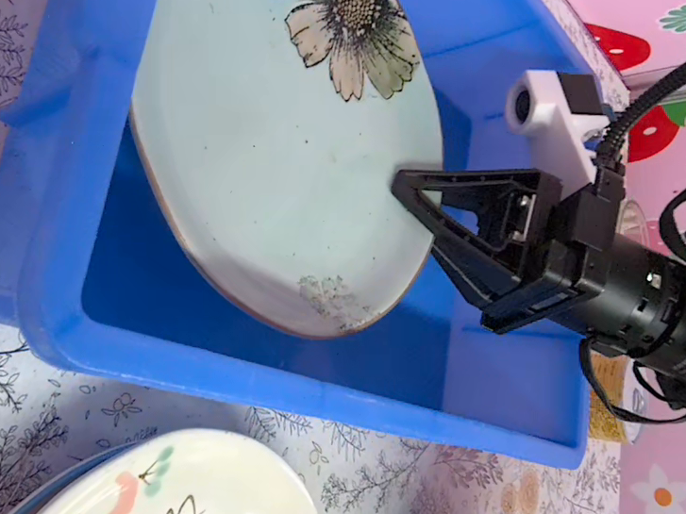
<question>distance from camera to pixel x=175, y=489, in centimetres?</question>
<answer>27.2</answer>
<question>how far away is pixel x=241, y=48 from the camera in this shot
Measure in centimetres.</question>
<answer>28.2</answer>
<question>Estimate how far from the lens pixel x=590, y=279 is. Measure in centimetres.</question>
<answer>31.8</answer>
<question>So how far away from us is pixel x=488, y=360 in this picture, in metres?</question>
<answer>0.450</answer>
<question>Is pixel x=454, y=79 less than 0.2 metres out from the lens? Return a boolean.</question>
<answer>false</answer>
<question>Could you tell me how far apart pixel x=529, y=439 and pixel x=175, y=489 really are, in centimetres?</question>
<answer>18.7</answer>
